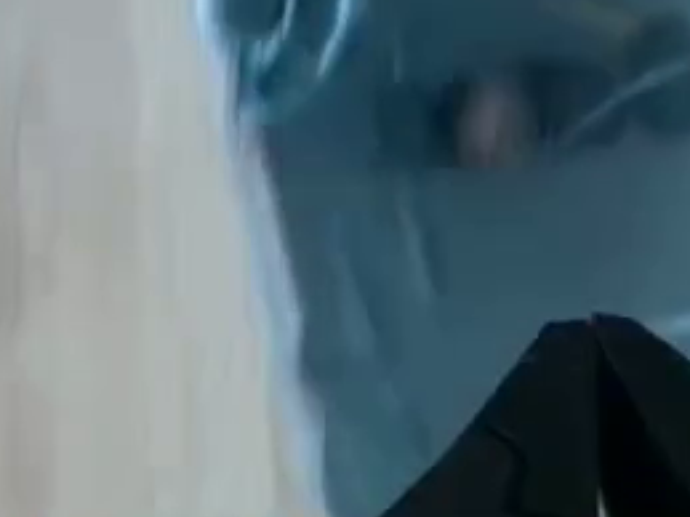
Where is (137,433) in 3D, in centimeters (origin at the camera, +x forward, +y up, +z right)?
(25.2, -4.7, -5.4)

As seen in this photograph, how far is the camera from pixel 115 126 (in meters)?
0.262

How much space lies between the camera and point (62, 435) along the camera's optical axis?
0.909 ft

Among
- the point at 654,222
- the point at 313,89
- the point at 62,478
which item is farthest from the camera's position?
the point at 62,478

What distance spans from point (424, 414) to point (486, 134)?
59mm

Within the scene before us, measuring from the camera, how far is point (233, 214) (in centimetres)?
22.7

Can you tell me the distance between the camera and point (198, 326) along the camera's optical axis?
235 mm

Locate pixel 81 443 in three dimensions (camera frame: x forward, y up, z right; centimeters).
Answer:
(27.0, -5.2, -7.4)

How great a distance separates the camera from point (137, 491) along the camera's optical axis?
0.251 m

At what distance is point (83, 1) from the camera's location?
0.275m

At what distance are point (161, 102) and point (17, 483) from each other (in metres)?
0.130

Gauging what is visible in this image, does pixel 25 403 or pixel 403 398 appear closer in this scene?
pixel 403 398

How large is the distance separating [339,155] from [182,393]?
0.276ft

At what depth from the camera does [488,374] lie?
17.2 cm

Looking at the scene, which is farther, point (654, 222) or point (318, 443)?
point (318, 443)

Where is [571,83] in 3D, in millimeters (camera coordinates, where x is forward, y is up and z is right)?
(157, 33, 43)

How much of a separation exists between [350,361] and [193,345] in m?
0.058

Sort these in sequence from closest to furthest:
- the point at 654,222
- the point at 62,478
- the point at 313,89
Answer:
the point at 654,222 → the point at 313,89 → the point at 62,478

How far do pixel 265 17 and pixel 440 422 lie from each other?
0.331 ft

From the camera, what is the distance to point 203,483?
23.3 centimetres

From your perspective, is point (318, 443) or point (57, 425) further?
point (57, 425)

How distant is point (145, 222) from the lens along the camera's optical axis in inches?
9.90

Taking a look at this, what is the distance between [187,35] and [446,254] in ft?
0.351
